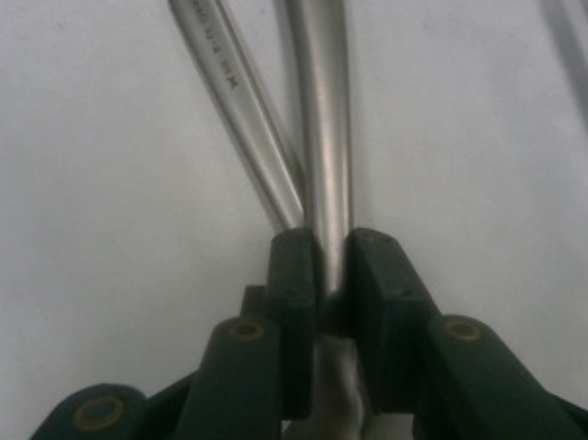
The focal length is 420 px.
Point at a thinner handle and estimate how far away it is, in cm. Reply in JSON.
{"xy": [240, 104], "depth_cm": 11.8}
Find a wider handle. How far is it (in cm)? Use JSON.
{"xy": [324, 146], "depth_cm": 9.7}
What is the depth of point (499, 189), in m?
0.121
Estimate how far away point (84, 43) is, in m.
0.117
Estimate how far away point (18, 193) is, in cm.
11.3
